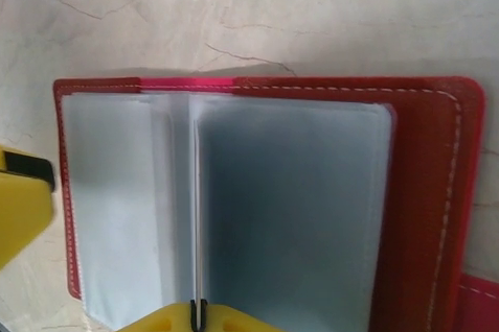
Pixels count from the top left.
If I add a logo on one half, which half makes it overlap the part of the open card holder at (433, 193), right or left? right
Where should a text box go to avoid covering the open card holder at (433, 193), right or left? left
